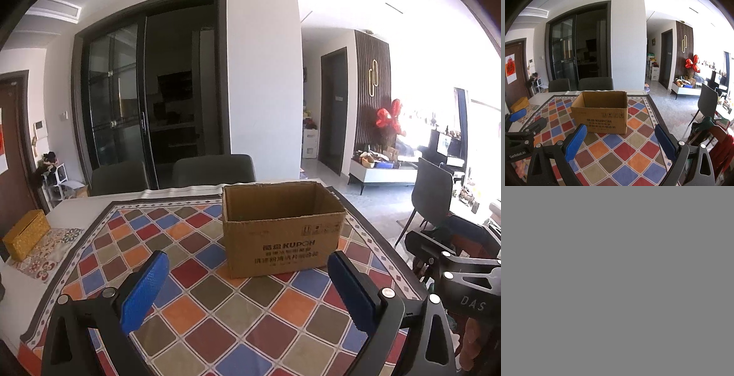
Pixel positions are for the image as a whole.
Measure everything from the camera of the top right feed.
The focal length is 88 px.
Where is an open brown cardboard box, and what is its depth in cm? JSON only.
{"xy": [600, 114], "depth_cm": 32.0}
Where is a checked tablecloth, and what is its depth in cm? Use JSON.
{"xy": [613, 151], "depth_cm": 30.4}
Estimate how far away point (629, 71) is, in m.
1.464
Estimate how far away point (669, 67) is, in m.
2.538
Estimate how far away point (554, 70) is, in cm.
154.3
